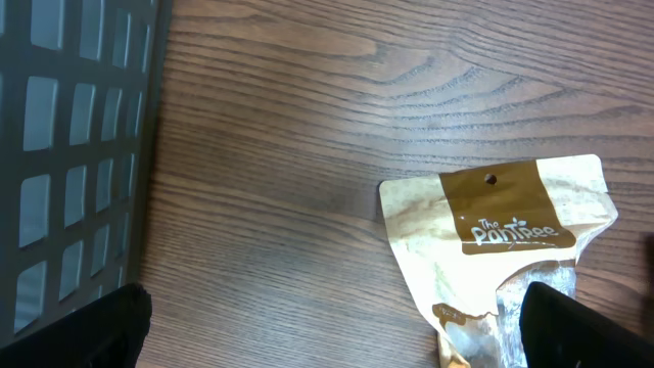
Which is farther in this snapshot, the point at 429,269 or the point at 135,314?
the point at 429,269

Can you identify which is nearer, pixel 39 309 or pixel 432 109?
pixel 39 309

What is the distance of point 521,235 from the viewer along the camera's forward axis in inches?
8.31

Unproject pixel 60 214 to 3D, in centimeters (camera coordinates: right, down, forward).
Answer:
(-11.4, 1.2, 14.0)

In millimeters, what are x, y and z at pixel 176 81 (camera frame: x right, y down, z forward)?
(-107, -73, 231)

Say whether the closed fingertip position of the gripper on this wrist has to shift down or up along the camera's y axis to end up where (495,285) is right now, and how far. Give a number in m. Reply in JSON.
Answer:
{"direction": "down", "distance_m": 0.032}

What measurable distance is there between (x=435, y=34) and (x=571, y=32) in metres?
0.090

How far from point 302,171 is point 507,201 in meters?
0.142

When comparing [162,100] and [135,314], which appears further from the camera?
[162,100]

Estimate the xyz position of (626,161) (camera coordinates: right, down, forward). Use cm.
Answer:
(21.1, -1.7, 23.3)

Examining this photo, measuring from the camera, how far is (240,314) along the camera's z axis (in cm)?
26.3

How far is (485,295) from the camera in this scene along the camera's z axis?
0.721 ft

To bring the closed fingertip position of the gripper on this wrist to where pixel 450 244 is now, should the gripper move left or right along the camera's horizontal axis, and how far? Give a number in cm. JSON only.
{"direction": "right", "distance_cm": 7.8}

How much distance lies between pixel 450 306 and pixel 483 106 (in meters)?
0.139

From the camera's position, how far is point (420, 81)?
0.743ft

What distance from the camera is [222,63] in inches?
8.98

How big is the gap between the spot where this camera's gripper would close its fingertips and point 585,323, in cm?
6.1

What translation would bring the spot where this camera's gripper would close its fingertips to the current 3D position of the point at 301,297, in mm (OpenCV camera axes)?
(-20, 54, 164)

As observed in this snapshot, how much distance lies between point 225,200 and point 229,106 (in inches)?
2.69

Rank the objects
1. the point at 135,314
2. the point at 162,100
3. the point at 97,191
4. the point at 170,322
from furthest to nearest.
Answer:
the point at 170,322, the point at 162,100, the point at 97,191, the point at 135,314

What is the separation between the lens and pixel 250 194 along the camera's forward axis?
9.63 inches

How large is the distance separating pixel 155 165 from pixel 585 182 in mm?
310

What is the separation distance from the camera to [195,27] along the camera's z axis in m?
0.224

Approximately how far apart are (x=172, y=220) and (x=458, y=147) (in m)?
0.217

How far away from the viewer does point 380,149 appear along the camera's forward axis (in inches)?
9.29

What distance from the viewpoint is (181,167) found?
0.794ft

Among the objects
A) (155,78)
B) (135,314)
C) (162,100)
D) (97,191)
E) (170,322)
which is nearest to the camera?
(135,314)
